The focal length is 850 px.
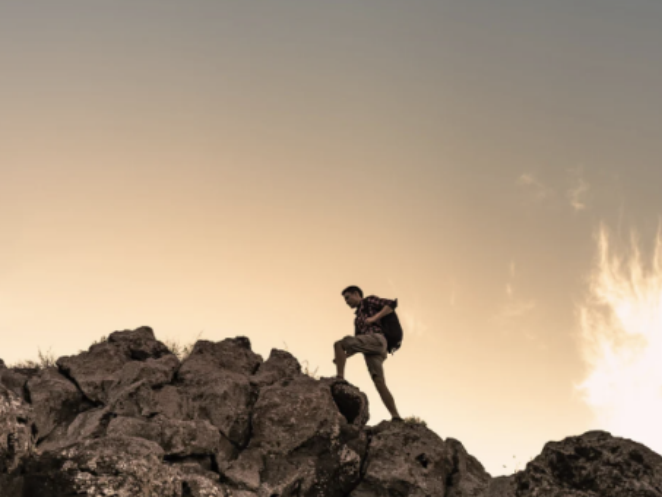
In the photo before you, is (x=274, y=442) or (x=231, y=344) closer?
(x=274, y=442)

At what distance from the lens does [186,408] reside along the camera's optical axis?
17791mm

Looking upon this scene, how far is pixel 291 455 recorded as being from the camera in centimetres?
1675

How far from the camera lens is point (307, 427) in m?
17.0

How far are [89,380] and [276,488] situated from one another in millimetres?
5941

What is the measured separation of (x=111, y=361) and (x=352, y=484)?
725 cm

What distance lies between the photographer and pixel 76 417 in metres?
18.3

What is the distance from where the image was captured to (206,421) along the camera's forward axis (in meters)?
17.3

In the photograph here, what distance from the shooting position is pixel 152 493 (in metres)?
9.71

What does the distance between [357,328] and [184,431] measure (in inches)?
247

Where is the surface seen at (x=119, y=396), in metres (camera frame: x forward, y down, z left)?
(17.74, 3.13, 4.48)

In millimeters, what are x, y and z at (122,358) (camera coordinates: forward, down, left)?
(20769, 2732, 5173)

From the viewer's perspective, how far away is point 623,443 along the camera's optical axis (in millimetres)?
10016

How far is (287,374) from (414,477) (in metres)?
4.94

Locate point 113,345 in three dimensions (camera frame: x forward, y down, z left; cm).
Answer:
(2119, 246, 551)

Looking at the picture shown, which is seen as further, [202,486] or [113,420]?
[113,420]

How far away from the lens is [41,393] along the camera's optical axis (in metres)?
18.7

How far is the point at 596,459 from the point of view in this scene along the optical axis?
9840 mm

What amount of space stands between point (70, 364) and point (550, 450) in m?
13.3

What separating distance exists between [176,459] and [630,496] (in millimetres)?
9647

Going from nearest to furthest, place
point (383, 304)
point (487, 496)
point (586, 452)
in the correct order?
point (586, 452) < point (487, 496) < point (383, 304)

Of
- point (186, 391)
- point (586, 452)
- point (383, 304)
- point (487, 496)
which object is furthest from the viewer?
point (383, 304)

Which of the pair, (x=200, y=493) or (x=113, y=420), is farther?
(x=113, y=420)
